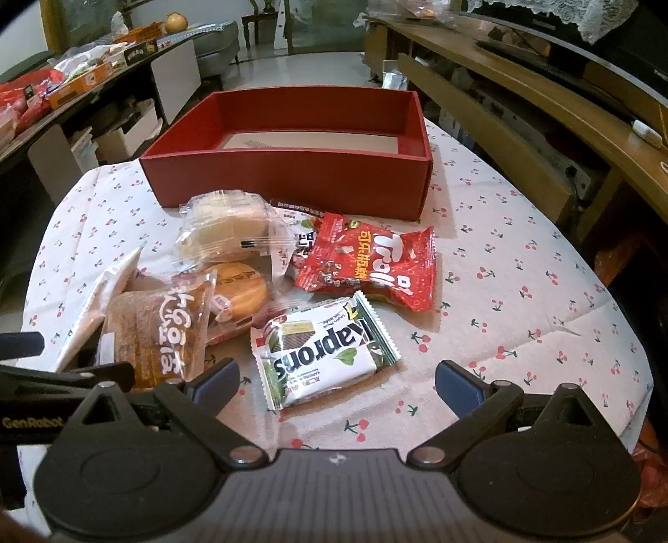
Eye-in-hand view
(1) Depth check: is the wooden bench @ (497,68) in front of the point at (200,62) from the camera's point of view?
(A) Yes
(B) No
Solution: A
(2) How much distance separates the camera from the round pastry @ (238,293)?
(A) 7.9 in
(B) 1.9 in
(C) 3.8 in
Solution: A
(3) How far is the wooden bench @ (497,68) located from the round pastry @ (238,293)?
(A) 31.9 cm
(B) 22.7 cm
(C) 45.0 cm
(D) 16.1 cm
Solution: C
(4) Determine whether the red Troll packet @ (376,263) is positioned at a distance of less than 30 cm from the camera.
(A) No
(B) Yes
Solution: B
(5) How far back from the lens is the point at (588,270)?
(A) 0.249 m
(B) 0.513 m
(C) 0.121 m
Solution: A
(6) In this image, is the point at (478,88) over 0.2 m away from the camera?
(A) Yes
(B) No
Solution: A
